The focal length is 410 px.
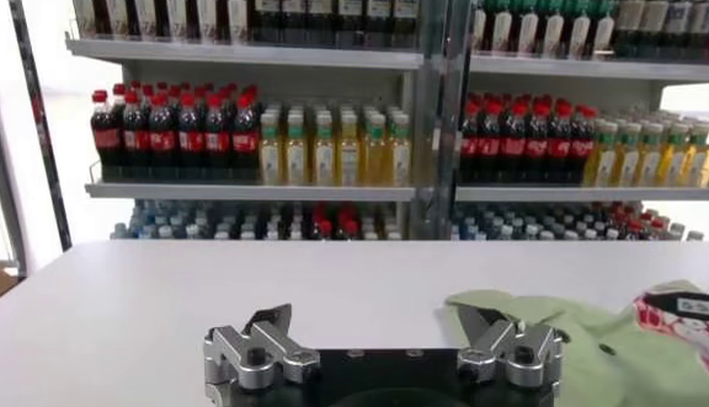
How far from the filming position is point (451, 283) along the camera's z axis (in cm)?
51.7

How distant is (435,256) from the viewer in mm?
586

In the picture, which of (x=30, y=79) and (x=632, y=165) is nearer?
(x=30, y=79)

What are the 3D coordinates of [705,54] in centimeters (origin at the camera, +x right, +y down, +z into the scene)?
(101.7, -43.0, 118.6)

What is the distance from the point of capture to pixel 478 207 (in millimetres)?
1411

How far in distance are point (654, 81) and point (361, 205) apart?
1191mm

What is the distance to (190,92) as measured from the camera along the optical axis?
1.16 m

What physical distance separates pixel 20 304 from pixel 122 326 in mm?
130

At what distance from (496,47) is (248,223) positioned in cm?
87.8

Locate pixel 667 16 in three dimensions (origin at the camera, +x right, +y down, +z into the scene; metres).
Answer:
(0.873, -0.521, 1.143)

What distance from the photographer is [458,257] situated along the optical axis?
1.920 ft

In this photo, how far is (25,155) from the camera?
1656mm

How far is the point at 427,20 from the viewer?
3.454ft

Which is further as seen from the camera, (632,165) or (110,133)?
(632,165)

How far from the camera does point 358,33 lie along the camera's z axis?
107.4 cm

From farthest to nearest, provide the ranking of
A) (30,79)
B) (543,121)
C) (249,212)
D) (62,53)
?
(62,53) > (249,212) > (543,121) > (30,79)

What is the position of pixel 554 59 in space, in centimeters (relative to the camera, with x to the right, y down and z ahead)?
(54.1, -38.8, 110.5)

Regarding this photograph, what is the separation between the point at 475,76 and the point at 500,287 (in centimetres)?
107.4

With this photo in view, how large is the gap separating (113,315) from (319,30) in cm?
87.6

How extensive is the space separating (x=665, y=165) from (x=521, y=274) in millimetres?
1008

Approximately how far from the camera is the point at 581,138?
1.18 metres

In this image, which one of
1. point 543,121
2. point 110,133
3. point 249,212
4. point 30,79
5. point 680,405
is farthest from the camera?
point 249,212
